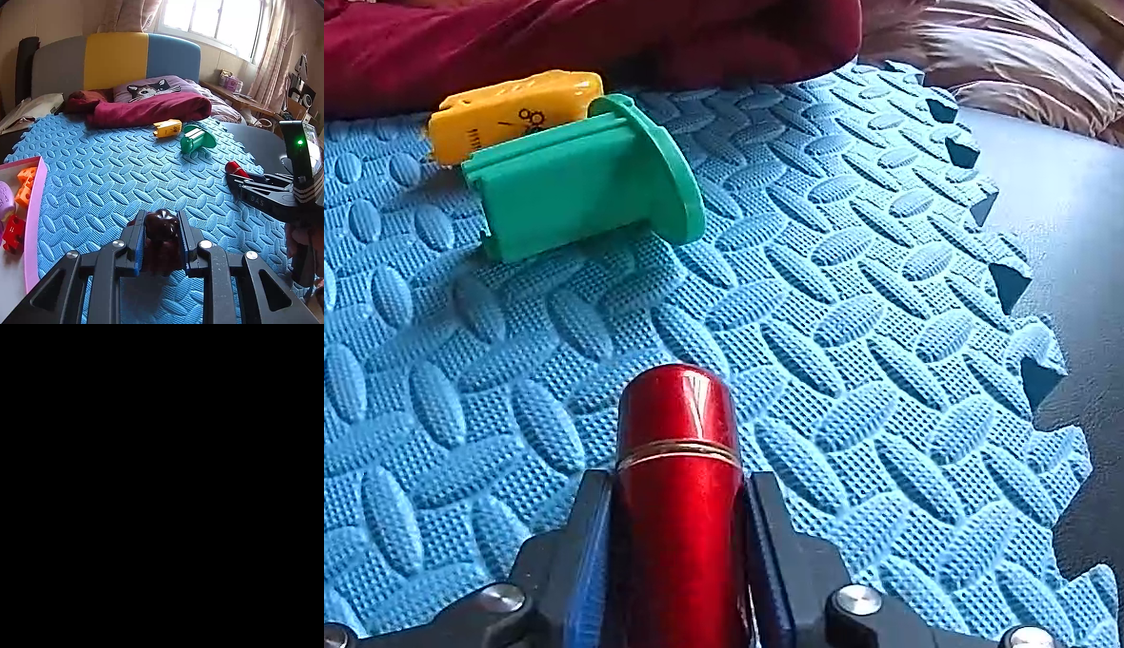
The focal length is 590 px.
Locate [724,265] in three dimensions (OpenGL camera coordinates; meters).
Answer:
(0.000, 0.018, -0.185)

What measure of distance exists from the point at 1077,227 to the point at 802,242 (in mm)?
168

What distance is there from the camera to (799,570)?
0.087m

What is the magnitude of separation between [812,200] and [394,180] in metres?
0.166

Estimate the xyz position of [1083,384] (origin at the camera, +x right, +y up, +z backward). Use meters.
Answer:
(0.125, -0.020, -0.173)

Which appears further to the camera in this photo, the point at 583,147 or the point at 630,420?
the point at 583,147

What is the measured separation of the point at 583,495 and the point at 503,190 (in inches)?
3.60

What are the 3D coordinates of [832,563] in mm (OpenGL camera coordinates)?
(18, -40, -91)

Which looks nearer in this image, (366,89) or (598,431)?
(598,431)

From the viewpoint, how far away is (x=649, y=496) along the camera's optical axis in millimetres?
104

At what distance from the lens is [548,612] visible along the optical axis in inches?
2.87

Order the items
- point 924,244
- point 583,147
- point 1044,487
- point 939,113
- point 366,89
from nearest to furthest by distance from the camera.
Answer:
point 1044,487
point 583,147
point 924,244
point 366,89
point 939,113

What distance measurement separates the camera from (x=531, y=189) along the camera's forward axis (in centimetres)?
15.8

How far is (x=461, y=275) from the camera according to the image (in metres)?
0.171

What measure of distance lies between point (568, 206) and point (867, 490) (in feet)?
0.377

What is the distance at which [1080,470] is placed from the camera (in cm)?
14.4

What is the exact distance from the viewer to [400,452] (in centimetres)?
12.8

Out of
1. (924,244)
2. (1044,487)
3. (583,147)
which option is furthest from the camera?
(924,244)

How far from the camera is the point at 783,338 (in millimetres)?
166

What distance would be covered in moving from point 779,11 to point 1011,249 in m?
0.140

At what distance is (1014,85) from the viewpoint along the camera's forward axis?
1.233ft

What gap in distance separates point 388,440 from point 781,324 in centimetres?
11.3

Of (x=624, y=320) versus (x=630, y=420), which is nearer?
(x=630, y=420)
